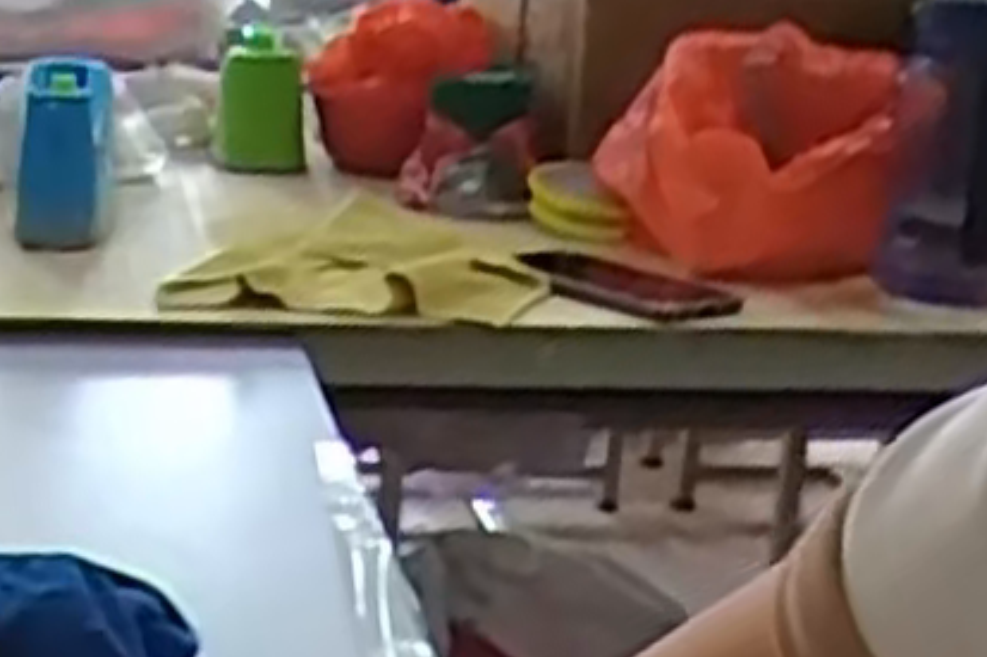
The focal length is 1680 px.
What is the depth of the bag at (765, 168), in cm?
112.0
